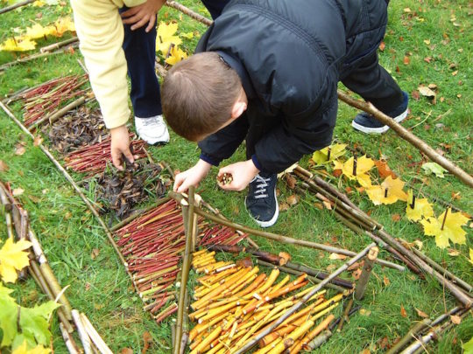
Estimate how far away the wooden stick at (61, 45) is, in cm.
375.7
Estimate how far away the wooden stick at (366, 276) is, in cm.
206.6
